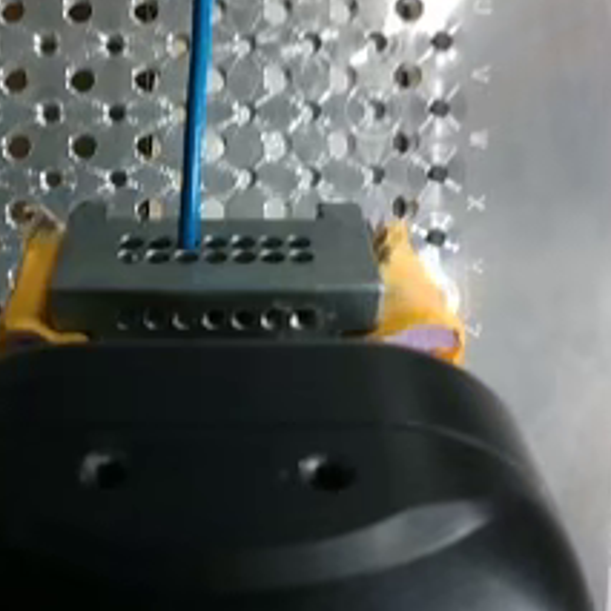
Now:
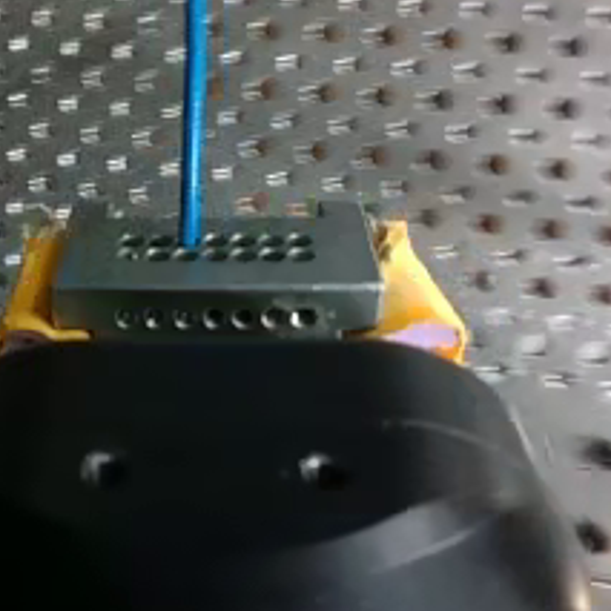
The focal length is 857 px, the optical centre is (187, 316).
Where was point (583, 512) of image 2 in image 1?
out of view
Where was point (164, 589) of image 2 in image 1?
on the gripper
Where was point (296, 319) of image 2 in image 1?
moved
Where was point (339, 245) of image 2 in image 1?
on the gripper
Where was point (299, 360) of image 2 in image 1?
on the gripper
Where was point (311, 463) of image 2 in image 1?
on the gripper
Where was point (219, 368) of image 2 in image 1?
on the gripper
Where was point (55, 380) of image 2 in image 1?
on the gripper
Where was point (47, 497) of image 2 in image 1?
on the gripper
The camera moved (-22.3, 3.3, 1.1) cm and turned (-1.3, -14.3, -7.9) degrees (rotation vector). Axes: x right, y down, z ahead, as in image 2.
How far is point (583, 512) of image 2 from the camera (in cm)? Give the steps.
Match in image 1: out of view, so can't triangulate
Estimated depth ≈ 30.0 cm
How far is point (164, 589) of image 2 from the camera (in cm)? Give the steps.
Match in image 1: it moves with the camera, so can't triangulate
Estimated depth ≈ 6.4 cm
